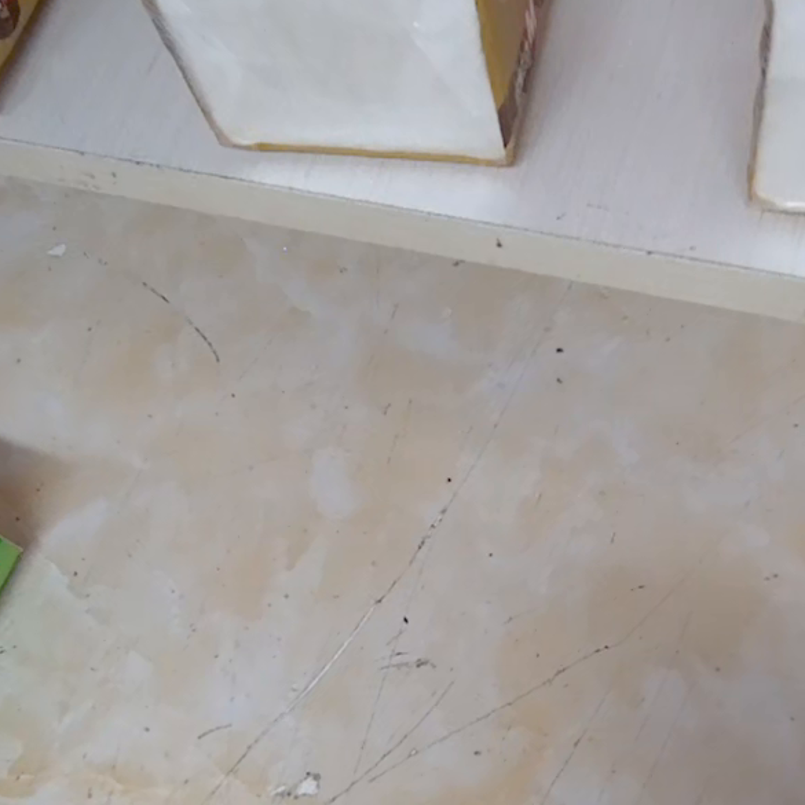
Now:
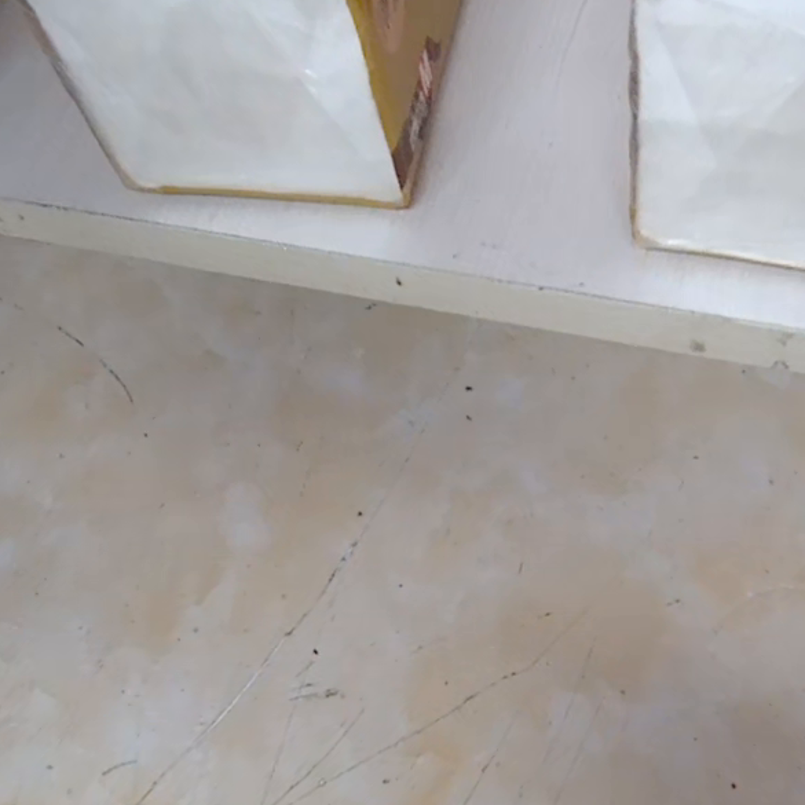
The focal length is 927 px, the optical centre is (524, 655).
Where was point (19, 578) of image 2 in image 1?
[112, 540]
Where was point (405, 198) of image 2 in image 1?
[508, 156]
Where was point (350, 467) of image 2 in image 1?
[439, 430]
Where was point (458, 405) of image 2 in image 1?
[549, 367]
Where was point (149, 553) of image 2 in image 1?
[238, 517]
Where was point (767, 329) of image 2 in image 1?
out of view
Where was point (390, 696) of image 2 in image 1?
[481, 667]
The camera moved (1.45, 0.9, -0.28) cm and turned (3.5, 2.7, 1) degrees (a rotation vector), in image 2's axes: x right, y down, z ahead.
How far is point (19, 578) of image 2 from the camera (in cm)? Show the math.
Same point in image 1: (112, 540)
Lens distortion: small
Without the rotation = (112, 540) rotated by (-3.5, -2.7, -1) degrees = (59, 603)
Parallax in x = 59 − 19 = 40 px
Pixels from centre = 59 − 524 = -465 px
Depth = (focal length × move right − pixels from centre × move ahead) / parallax = (927 × 1.45 − (-465) × (-0.28)) / 40 = (1344.15 − 130.2) / 40 = 1213.95 / 40 = 30.3 cm
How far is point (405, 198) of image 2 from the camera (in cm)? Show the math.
Same point in image 1: (508, 156)
Lens distortion: small, but non-square pixels can throw off triangulation
Depth ≈ 25.1 cm
